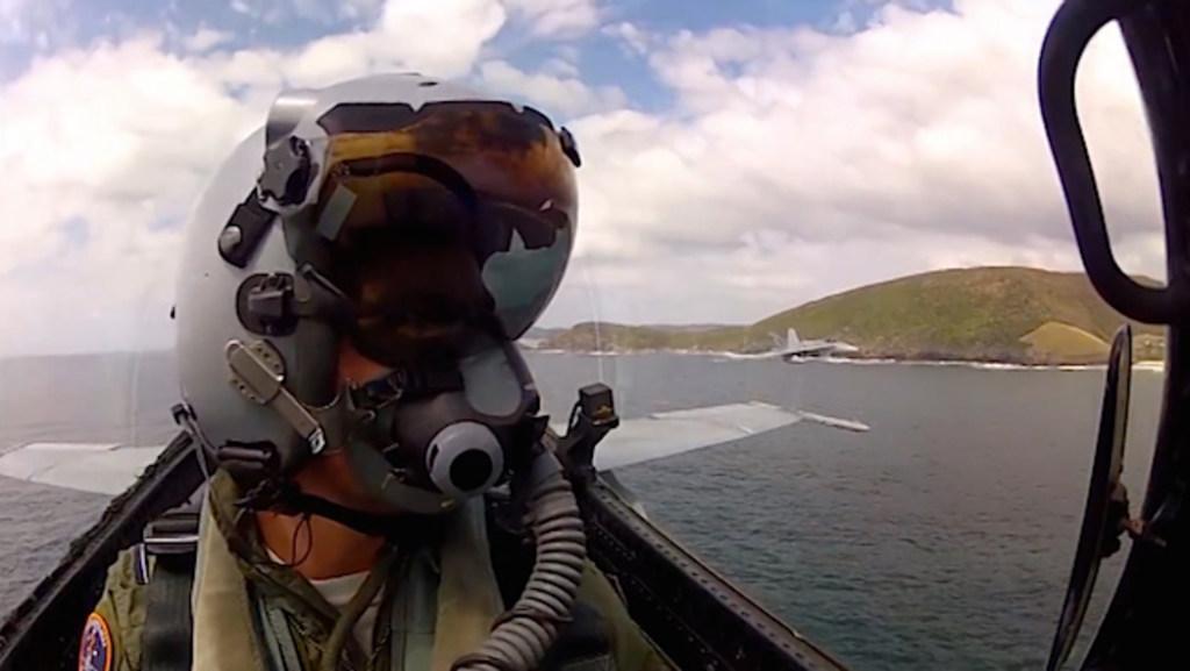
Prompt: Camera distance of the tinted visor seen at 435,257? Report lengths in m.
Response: 1.079 m

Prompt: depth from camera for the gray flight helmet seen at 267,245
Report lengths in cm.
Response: 111.2 cm

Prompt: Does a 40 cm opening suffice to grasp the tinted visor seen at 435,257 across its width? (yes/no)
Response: Yes

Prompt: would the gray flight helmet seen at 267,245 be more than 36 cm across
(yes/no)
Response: No

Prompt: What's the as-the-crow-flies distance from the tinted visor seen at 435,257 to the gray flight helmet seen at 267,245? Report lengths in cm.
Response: 13.2 cm

